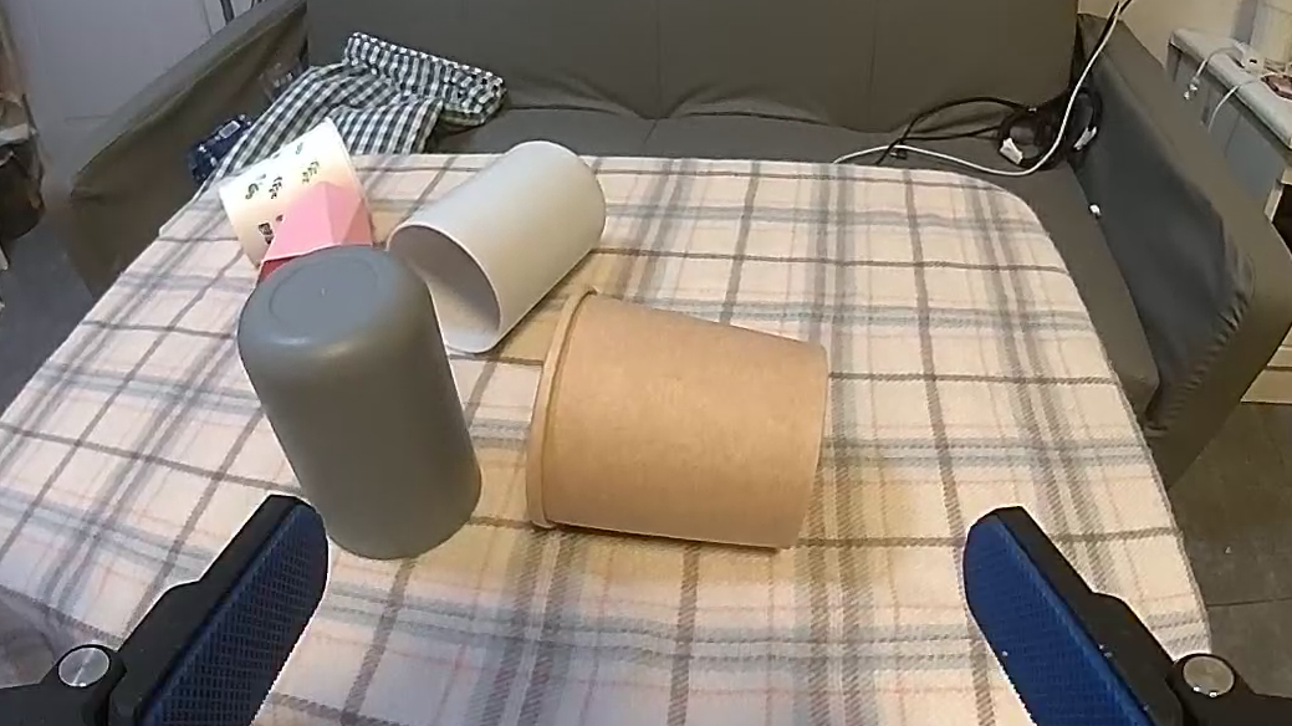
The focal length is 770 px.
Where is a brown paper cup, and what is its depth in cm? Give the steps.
Location: (665, 423)
Opposite edges: (535, 403), (818, 454)
Apparent size = √((818 − 535)² + (454 − 403)²) = 288 px
Real size ≈ 8.6 cm
Distance = focal length × real size ÷ apparent size = 770 × 8.6 ÷ 288 = 23.0 cm
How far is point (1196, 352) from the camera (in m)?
0.569
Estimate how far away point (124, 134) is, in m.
0.797
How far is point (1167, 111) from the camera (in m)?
0.713
